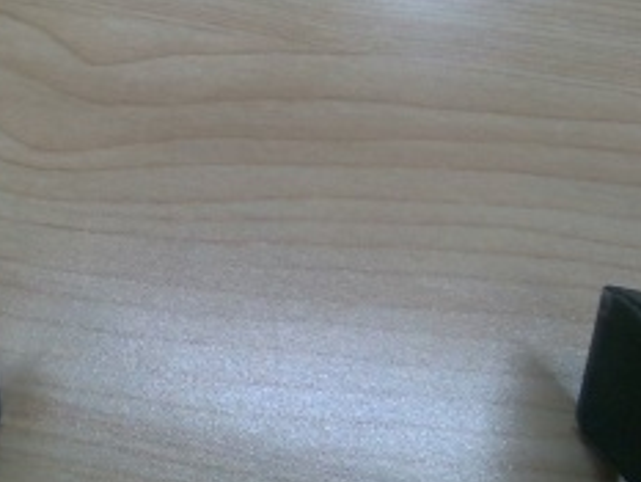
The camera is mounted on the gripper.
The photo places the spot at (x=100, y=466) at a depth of 0.09m.
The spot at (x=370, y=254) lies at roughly 0.11m from the camera.
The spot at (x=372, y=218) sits 0.12m from the camera.
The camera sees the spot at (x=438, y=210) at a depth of 0.12m.
